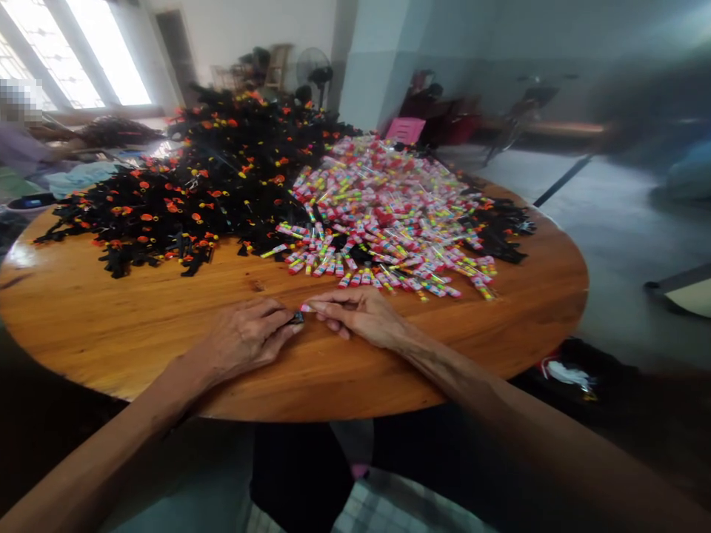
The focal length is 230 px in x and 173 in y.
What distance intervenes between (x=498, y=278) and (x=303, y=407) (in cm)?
39.9

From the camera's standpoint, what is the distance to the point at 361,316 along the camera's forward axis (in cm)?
25.7

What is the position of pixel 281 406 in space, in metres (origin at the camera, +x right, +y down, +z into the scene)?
(-0.078, 0.196, 0.232)

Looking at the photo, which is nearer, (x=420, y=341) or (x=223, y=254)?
(x=420, y=341)

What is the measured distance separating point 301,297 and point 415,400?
0.205 m

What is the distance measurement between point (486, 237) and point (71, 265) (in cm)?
79.1

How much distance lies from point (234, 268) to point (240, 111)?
14.77 inches

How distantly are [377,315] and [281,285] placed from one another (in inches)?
6.77

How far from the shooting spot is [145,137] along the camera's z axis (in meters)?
1.554

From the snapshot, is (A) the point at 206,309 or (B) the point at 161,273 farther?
(B) the point at 161,273

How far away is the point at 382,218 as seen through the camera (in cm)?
42.9

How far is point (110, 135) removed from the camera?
57.10 inches

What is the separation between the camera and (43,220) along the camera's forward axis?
0.368 metres

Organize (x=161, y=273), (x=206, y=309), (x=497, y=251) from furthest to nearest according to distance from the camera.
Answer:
(x=497, y=251), (x=161, y=273), (x=206, y=309)

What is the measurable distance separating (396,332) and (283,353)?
0.142 metres

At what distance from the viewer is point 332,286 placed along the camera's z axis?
0.372 metres

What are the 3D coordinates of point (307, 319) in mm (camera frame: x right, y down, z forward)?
(-67, 99, 320)

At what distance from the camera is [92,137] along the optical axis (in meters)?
1.401

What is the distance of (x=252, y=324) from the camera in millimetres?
212

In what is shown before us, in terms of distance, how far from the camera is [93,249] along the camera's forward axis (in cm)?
34.1

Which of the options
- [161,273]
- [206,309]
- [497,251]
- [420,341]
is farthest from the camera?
[497,251]

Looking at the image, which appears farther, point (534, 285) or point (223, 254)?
point (534, 285)

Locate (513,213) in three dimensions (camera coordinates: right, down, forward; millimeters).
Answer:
(362, -168, 680)
